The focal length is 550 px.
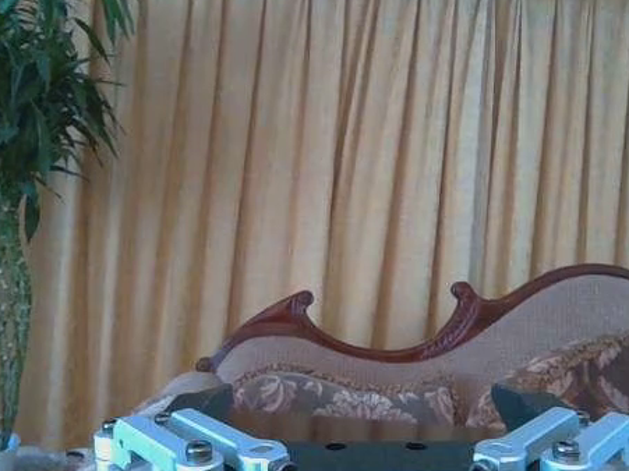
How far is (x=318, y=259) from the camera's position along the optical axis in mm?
2415

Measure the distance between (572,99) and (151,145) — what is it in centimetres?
192.7

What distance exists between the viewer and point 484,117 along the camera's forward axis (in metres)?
2.47

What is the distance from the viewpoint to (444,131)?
8.120 feet

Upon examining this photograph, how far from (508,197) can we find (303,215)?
943mm

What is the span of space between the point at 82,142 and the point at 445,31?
5.433ft

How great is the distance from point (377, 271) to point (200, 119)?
40.40 inches

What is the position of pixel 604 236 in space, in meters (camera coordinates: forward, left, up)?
(2.509, -1.355, -0.003)

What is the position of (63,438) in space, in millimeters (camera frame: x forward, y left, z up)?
(2389, 1099, -890)

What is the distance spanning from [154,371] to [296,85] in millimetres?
1418

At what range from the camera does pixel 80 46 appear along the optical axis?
2395mm

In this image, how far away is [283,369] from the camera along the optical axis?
166.2 centimetres

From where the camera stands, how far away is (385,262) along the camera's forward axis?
96.73 inches

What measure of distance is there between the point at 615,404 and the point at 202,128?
1.91 m

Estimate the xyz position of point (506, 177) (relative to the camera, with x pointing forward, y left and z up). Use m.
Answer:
(2.505, -0.884, 0.265)

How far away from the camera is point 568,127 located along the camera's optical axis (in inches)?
99.88

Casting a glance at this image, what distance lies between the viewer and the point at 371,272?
8.022 ft

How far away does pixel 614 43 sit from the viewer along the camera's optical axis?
100.39 inches
